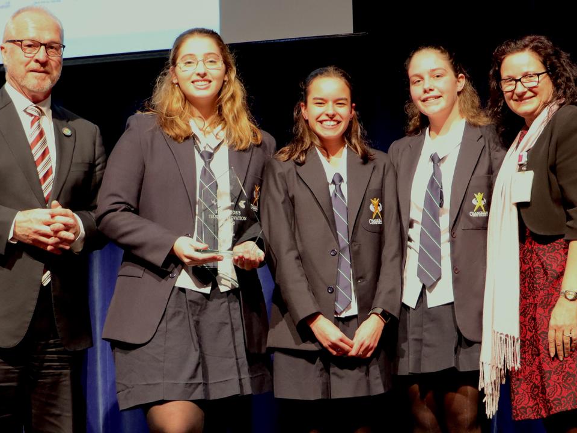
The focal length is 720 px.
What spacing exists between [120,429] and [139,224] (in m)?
1.80

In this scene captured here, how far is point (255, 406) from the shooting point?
353 centimetres

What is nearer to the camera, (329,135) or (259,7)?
(329,135)

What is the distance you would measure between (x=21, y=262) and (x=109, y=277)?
1439 millimetres

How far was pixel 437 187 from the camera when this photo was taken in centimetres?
248

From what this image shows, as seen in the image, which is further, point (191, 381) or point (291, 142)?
point (291, 142)

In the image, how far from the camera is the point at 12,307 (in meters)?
2.26

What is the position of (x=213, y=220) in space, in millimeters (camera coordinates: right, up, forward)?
(-236, -12, 2241)

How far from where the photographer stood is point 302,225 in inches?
95.6

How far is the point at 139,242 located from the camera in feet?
7.28

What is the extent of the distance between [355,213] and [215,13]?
1.43m

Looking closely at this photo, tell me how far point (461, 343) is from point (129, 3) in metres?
2.21

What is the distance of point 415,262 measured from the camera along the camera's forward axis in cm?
247

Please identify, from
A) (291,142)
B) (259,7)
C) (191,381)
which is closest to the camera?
(191,381)

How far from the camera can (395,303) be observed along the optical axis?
2.37 m

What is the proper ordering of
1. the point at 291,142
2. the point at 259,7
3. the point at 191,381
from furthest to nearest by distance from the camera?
the point at 259,7 → the point at 291,142 → the point at 191,381

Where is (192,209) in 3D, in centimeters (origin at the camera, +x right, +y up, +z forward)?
(-31, 2, 232)

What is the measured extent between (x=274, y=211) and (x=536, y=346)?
94 centimetres

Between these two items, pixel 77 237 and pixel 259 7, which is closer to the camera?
pixel 77 237

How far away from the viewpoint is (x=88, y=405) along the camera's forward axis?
3676 millimetres

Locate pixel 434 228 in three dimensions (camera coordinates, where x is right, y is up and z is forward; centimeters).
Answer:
(50, -4, 246)

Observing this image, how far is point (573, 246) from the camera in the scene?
215 cm

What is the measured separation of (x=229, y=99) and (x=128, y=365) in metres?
0.96
